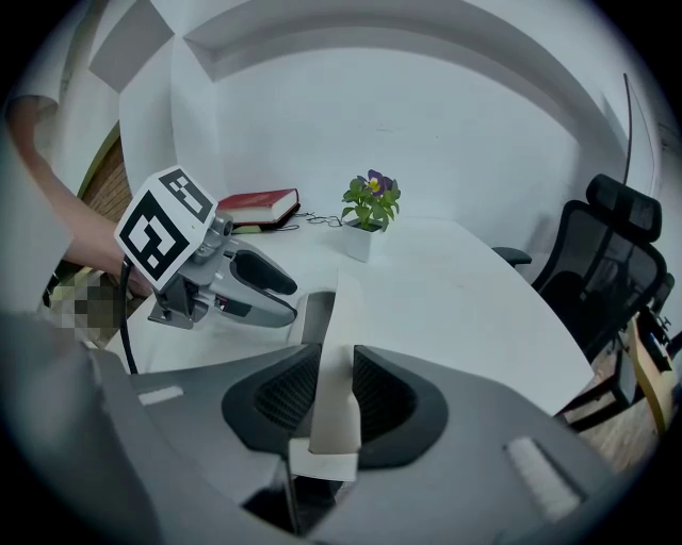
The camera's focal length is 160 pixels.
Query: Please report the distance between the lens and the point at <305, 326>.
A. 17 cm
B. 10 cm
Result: A
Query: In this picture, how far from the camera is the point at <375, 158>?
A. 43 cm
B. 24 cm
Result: A
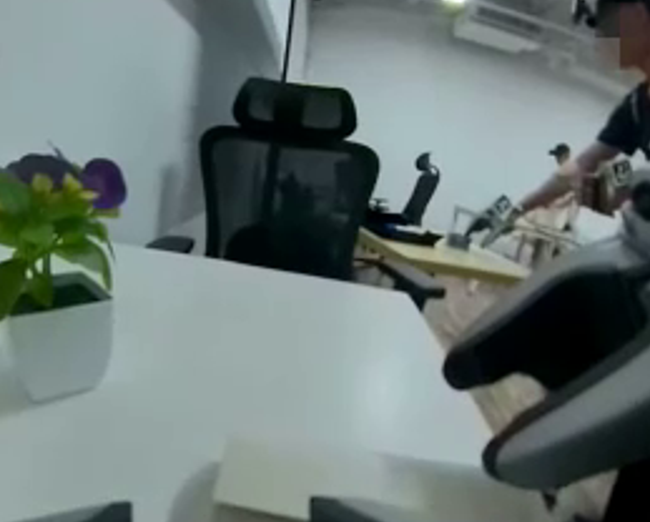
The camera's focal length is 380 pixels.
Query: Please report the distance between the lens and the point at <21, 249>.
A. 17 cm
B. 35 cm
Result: A
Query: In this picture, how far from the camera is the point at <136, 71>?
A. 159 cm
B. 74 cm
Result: B
